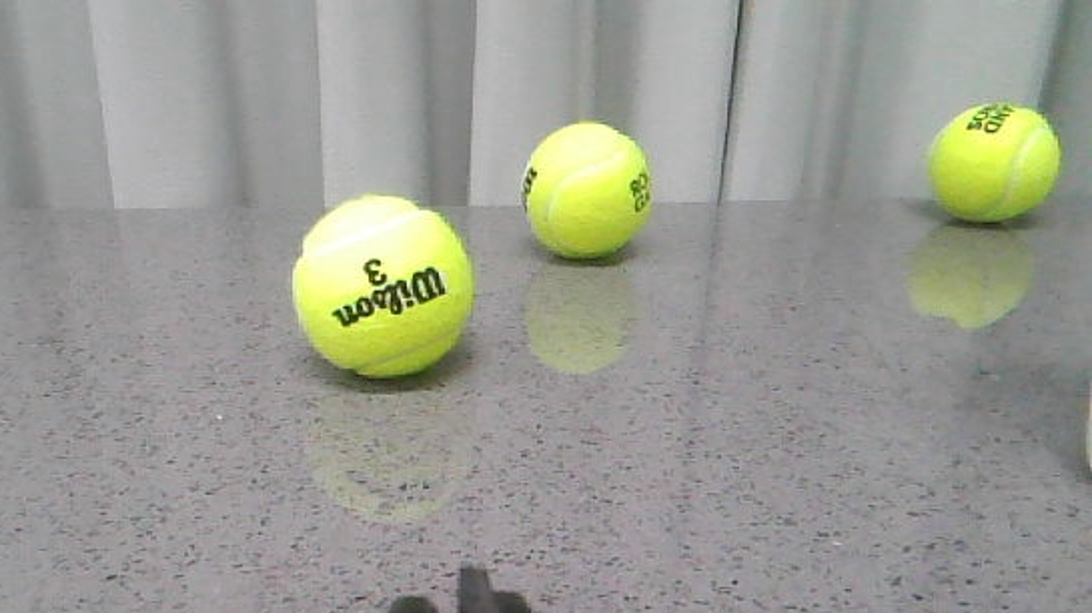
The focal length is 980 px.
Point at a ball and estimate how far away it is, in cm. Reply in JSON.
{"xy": [381, 279], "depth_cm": 36.0}
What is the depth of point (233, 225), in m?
0.63
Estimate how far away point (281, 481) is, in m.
0.32
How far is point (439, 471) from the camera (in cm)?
32.4
